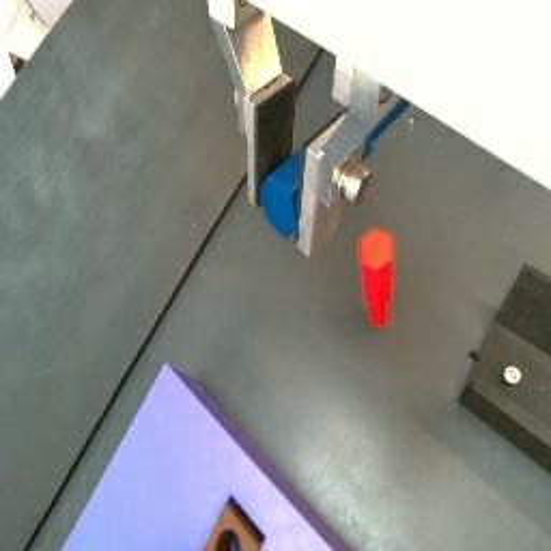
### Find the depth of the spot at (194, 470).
25.7 cm, roughly.

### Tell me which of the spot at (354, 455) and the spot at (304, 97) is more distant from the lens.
The spot at (304, 97) is further.

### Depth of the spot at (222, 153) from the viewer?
Approximately 38.1 cm.

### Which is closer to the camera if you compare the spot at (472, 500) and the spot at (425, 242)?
The spot at (472, 500), it seems.

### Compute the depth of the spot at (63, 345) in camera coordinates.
I'd say 33.3 cm.

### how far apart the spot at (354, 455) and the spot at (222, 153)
Straight line: 26.9 cm.

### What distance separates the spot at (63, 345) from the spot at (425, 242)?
About 35.9 cm apart.

